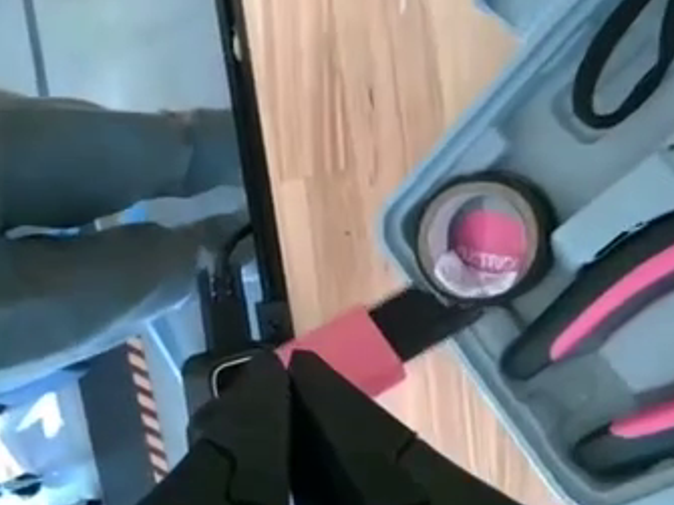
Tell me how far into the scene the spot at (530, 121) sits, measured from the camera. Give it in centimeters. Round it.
21cm

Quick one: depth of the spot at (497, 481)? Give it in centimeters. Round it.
25cm

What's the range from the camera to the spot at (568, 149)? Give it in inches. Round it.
8in

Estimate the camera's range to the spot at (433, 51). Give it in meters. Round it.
0.24m

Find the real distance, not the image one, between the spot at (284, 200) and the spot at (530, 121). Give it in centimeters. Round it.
12cm

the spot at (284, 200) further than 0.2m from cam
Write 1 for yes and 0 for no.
1

